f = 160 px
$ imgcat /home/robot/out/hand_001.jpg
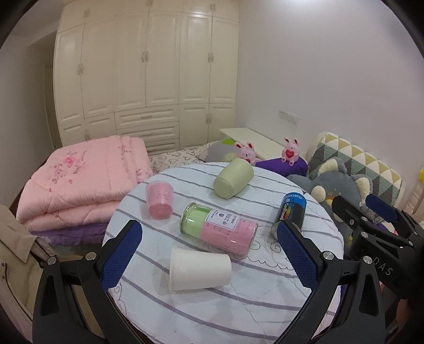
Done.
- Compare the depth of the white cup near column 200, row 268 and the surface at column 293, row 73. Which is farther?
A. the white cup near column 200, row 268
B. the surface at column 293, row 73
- B. the surface at column 293, row 73
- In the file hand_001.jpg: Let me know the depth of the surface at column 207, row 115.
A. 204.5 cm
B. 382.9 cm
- A. 204.5 cm
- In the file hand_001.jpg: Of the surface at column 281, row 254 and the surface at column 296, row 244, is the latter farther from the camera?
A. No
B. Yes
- A. No
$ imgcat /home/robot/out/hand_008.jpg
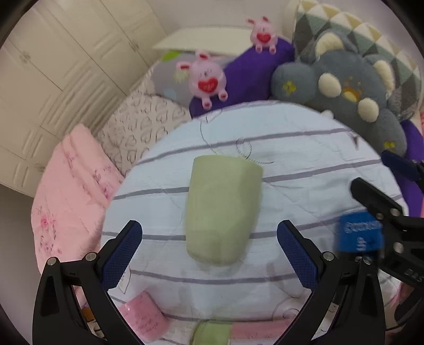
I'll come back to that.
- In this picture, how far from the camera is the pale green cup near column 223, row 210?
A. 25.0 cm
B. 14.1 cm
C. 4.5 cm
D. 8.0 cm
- B. 14.1 cm
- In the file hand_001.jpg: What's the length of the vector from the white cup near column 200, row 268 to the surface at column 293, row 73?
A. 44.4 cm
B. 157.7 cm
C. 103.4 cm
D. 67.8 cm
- B. 157.7 cm
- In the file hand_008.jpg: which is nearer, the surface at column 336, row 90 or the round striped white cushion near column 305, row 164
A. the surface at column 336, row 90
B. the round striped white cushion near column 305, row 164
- B. the round striped white cushion near column 305, row 164
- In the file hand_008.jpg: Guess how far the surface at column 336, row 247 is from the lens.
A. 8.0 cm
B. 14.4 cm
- B. 14.4 cm
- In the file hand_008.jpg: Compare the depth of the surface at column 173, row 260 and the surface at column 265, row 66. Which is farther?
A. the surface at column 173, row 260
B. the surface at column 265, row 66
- B. the surface at column 265, row 66
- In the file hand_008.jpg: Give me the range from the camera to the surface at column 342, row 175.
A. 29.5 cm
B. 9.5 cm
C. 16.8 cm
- C. 16.8 cm
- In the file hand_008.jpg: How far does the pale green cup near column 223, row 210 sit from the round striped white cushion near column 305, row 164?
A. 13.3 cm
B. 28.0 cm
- A. 13.3 cm
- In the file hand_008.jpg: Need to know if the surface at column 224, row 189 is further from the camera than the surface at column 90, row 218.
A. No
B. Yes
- A. No
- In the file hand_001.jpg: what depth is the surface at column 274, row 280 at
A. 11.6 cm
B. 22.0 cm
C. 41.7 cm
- B. 22.0 cm
